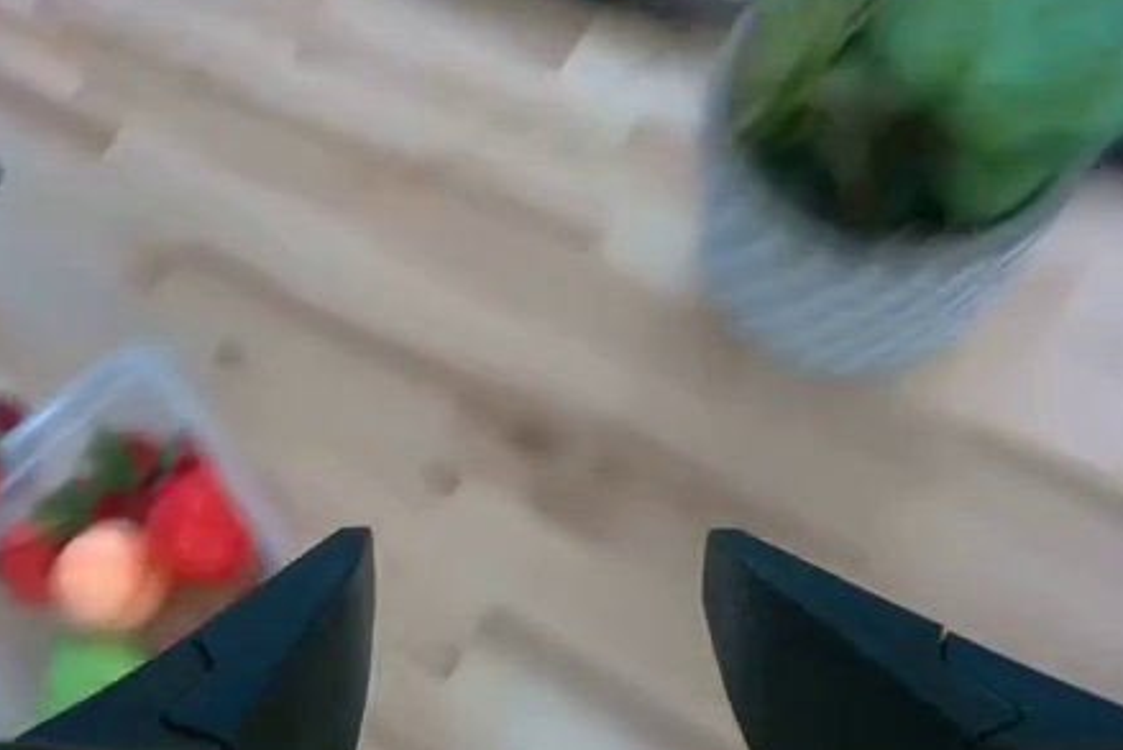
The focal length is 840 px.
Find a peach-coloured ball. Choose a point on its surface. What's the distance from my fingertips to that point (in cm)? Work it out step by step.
Where the fingertips would meet: at (563, 565), depth ~ 10.9 cm
Peach-coloured ball: at (108, 582), depth ~ 38.9 cm
Forward = object depth - fingertip depth = 38.9 - 10.9 = 28.0 cm
Right of the fingertips ~ -18.5 cm
Down from the fingertips ~ 5.6 cm
Total distance = sqrt(forward**2 + right**2 + down**2) = sqrt(28.0**2 + (-18.5)**2 + 5.6**2) = 34.0 cm
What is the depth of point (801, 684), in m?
0.08
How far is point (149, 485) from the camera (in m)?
0.42
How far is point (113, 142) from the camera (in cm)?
53.2
